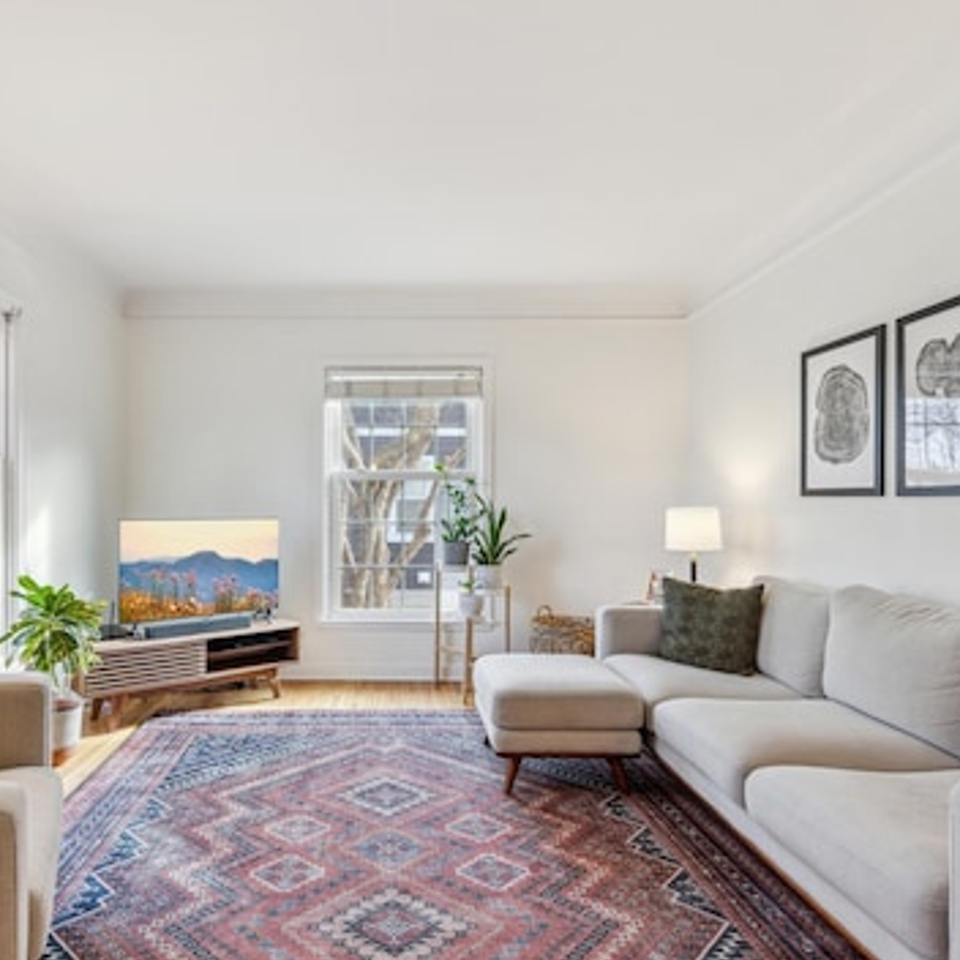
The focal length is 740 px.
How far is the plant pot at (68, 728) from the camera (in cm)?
324.3
